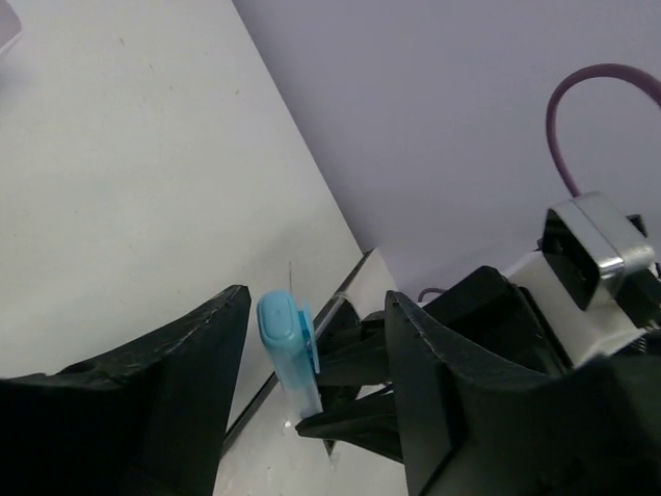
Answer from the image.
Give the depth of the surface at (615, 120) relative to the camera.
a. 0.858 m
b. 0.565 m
b. 0.565 m
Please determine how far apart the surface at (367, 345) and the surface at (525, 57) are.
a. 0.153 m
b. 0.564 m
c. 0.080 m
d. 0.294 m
b. 0.564 m
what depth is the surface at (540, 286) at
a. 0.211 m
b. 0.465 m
a. 0.211 m
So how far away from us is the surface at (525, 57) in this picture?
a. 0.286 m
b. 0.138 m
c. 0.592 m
c. 0.592 m
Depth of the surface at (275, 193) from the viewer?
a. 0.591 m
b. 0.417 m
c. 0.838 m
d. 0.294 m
a. 0.591 m
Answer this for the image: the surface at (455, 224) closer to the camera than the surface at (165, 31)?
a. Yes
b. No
b. No
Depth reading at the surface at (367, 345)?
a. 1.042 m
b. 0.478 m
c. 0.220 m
c. 0.220 m
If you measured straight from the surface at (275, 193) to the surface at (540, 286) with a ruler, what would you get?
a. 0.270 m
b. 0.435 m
b. 0.435 m
